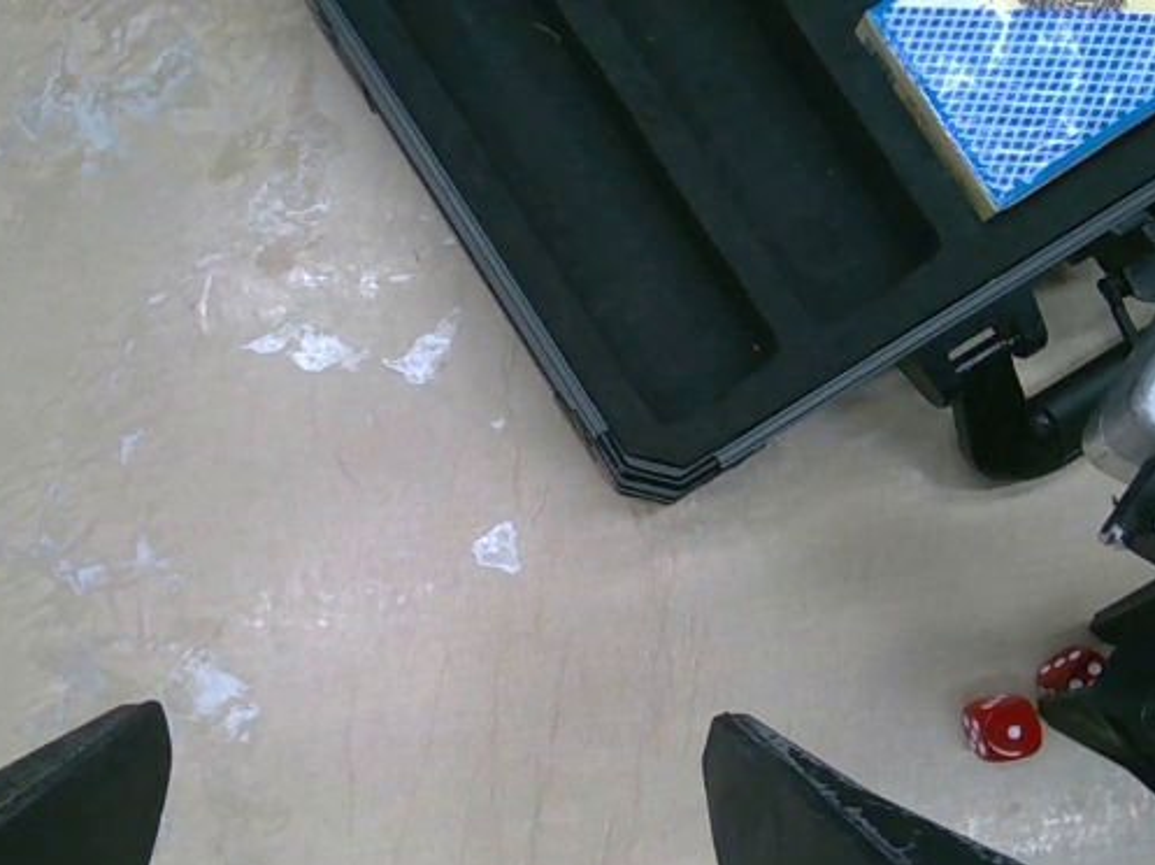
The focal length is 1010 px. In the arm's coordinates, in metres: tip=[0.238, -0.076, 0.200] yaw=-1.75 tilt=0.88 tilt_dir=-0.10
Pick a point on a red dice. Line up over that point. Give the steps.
Red dice: at (1002, 719)
Spot straight below the gripper: (517, 658)
Error right in the picture ≈ 0.152 m
Error up in the picture ≈ -0.017 m
Picture right, in the arm's axes = (cos(yaw), sin(yaw)) = (cos(-1.75), sin(-1.75)) = (-0.178, -0.984)
Picture up, in the arm's axes = (-sin(yaw), cos(yaw)) = (0.984, -0.178)
Move = error right * picture right + error up * picture up = 0.152 * (-0.178, -0.984) + (-0.017) * (0.984, -0.178) = (-0.044, -0.147) m
New position = tip + move = (0.238, -0.076) + (-0.044, -0.147) = (0.194, -0.223) m
Distance to move = sqrt((-0.044)^2 + (-0.147)^2) = 0.153 m
Lined up before moving (within 0.02 m)? 0.153 >= 0.02, so no
